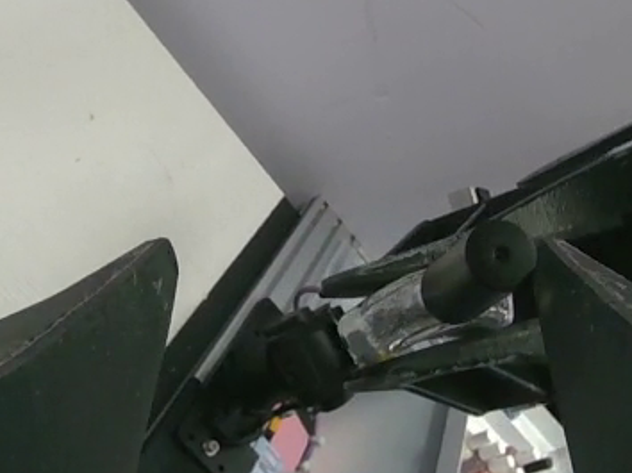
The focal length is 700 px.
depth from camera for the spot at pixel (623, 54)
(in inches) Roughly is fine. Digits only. 28
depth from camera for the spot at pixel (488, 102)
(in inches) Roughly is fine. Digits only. 31
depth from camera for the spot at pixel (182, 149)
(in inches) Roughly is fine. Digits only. 31
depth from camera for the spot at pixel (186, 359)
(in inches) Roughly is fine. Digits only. 26
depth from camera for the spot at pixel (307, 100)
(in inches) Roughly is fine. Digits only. 34
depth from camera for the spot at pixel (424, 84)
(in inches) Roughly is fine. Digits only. 32
